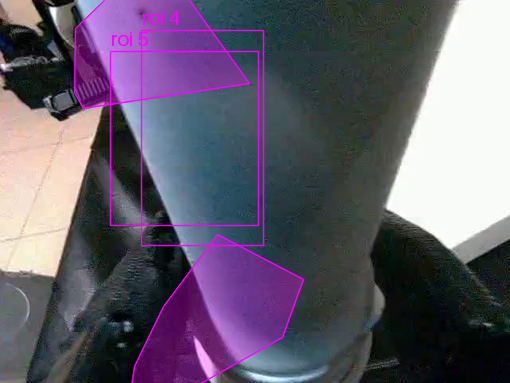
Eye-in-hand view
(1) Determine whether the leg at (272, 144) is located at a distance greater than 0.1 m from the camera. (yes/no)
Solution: no
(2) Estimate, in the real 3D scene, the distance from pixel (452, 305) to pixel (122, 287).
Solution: 0.066 m
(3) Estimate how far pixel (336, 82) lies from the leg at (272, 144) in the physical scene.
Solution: 0.011 m
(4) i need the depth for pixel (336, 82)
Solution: 0.037 m
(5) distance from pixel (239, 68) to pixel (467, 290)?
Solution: 0.062 m
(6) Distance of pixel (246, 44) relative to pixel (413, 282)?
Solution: 0.063 m
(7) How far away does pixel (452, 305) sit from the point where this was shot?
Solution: 0.062 m
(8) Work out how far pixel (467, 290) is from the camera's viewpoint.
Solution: 0.063 m
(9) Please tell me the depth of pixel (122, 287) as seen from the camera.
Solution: 0.064 m
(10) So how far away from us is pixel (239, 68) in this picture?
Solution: 0.036 m
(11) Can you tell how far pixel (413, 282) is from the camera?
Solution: 0.070 m
